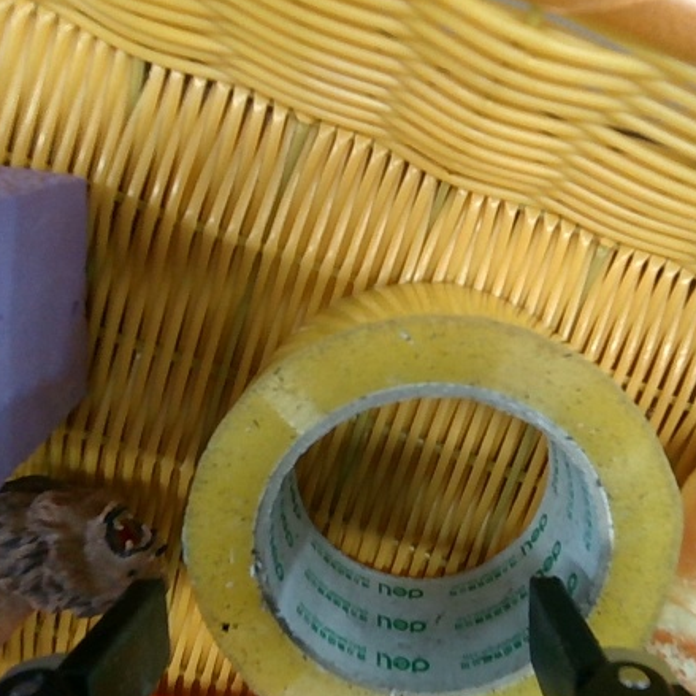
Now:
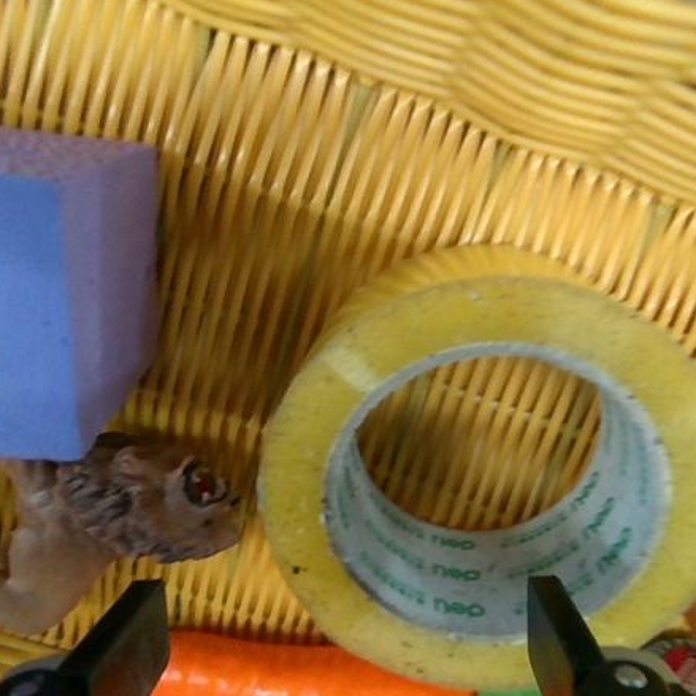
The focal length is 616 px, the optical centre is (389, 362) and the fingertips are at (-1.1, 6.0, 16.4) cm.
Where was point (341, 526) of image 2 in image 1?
[274, 578]
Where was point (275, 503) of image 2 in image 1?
[201, 555]
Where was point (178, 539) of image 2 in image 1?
[98, 592]
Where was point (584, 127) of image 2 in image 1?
[520, 169]
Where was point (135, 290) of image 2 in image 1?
[58, 327]
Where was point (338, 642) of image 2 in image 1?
out of view
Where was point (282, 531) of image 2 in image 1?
[210, 586]
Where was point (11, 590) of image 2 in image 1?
out of view
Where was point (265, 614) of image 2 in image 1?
[198, 670]
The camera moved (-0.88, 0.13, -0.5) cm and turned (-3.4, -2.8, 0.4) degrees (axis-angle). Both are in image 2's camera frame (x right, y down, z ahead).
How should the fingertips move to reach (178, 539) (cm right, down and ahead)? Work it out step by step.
Match in image 1: (98, 592)
Lens distortion: small
With the camera's turn undone = (98, 592) rotated by (3.4, 2.8, -0.4) degrees = (141, 549)
Shift in x = 141 - 178 = -37 px
Pixels from centre = 141 - 389 = -248 px
Depth = (focal length * move right - pixels from centre * move ahead) / shift = (616 * (-0.88) - (-248) * (-0.5)) / (-37) = (-542.08 - 124) / (-37) = -666.08 / (-37) = 18.0 cm
Right of the camera = (x - centre x) * depth / focal length = (178 - 389) * 18.0 / 616 = -6.2 cm
Down from the camera = (y - centre y) * depth / focal length = (539 - 362) * 18.0 / 616 = 5.2 cm
From the fingertips = (right, down, depth) - fingertips = (-6.2, 5.2, 18.0) - (-1.1, 6.0, 16.4) = (-5.1, -0.8, 1.6) cm
Would the fingertips close on that exact spot? no
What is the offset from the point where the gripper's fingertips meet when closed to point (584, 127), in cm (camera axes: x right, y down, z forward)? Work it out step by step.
Match in image 1: (520, 169)
Lens distortion: small
With the camera's turn undone = (520, 169) rotated by (3.4, 2.8, -0.4) degrees = (553, 124)
Shift in x = 553 - 584 = -31 px
Pixels from centre = 553 - 389 = 164 px
Depth = (focal length * move right - pixels from centre * move ahead) / shift = (616 * (-0.88) - 164 * (-0.5)) / (-31) = (-542.08 - (-82)) / (-31) = -460.08 / (-31) = 14.8 cm
Right of the camera = (x - centre x) * depth / focal length = (584 - 389) * 14.8 / 616 = 4.7 cm
Down from the camera = (y - centre y) * depth / focal length = (127 - 362) * 14.8 / 616 = -5.6 cm
From the fingertips = (right, down, depth) - fingertips = (4.7, -5.6, 14.8) - (-1.1, 6.0, 16.4) = (5.8, -11.6, -1.6) cm
Would the fingertips close on that exact spot? no
